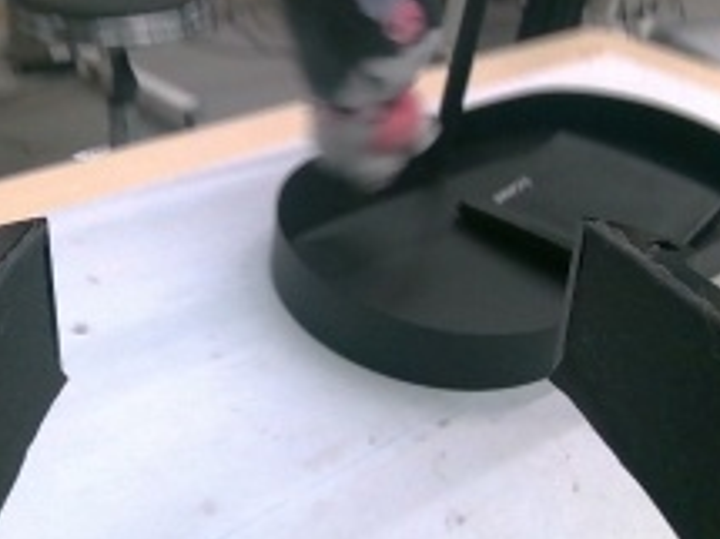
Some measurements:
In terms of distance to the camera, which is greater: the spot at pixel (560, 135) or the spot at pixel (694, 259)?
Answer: The spot at pixel (560, 135), by depth.
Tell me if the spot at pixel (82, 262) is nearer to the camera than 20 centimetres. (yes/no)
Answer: No.
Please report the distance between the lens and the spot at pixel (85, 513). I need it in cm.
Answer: Roughly 22.3 centimetres.
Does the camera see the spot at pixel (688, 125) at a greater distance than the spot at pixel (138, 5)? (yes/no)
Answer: No.
